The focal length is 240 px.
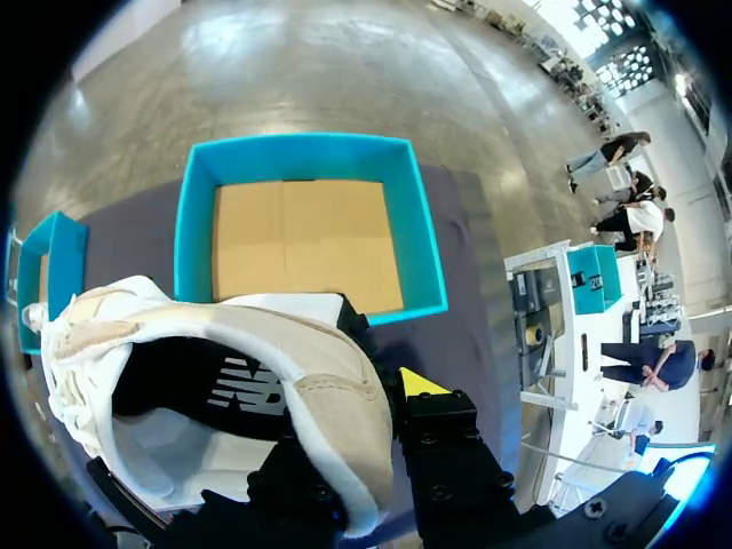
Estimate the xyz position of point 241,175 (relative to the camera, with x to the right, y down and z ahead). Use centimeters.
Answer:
(-26.0, -19.6, 36.1)

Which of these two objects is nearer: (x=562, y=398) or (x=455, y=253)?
(x=455, y=253)

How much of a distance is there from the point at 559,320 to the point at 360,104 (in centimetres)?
263.9

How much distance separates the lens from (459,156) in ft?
5.801

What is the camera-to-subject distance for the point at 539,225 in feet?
6.602

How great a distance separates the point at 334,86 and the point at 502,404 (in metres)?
2.287

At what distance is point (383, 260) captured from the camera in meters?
0.470

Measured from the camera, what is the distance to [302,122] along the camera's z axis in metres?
1.340

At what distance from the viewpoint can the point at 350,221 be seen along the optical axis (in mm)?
457

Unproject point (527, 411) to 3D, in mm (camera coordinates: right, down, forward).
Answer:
(1256, 1122, 1573)

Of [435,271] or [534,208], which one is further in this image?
[534,208]

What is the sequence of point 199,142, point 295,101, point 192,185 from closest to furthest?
point 192,185 → point 199,142 → point 295,101

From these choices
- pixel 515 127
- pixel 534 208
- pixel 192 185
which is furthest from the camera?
pixel 515 127

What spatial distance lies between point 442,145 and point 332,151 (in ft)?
5.672

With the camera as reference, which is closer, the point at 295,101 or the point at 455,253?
the point at 455,253

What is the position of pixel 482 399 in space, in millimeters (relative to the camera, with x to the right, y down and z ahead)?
(248, 294, 508)

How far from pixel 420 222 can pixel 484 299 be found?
0.290 meters

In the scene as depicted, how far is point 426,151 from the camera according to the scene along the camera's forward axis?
1.649m

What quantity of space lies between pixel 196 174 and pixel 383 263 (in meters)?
0.379

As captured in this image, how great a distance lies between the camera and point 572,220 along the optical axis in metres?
2.390

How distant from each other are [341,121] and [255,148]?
1.481m

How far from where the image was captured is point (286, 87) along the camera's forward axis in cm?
133.5

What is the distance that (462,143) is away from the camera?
1.823m
